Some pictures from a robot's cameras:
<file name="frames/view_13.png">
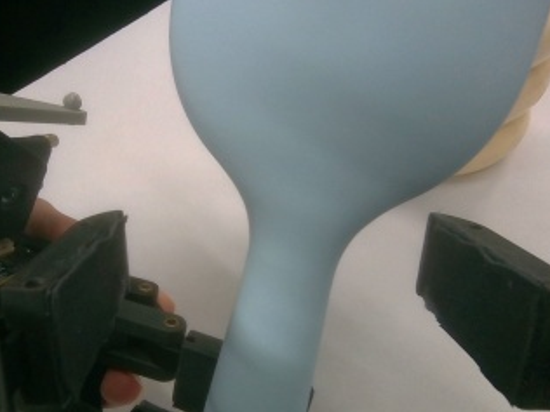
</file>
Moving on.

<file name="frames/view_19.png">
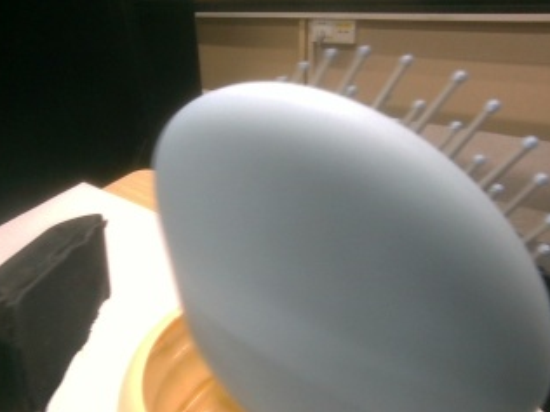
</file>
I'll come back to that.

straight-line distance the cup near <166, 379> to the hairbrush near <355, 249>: 15.3 cm
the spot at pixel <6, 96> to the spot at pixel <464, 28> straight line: 146.0 cm
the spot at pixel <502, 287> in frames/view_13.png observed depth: 6.9 cm
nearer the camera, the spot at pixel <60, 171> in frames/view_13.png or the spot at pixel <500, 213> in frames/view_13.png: the spot at pixel <500, 213> in frames/view_13.png
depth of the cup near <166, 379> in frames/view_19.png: 17.5 cm
